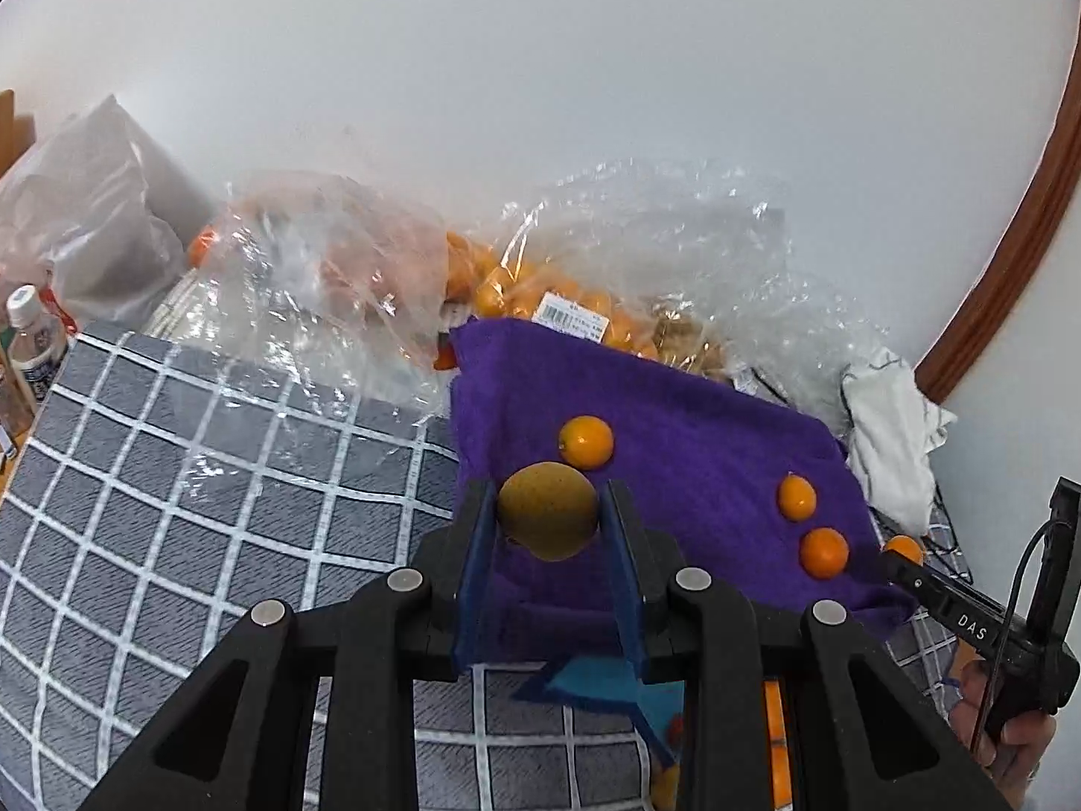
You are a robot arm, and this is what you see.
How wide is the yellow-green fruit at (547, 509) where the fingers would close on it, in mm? About 27 mm.
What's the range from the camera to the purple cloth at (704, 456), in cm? Maybe 34.3 cm.
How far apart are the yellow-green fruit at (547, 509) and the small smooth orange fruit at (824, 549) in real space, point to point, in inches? Looks like 11.0 in.
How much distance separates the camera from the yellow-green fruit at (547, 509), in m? I'd say 0.113 m.
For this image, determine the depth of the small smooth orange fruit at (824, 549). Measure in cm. That's 27.7 cm.
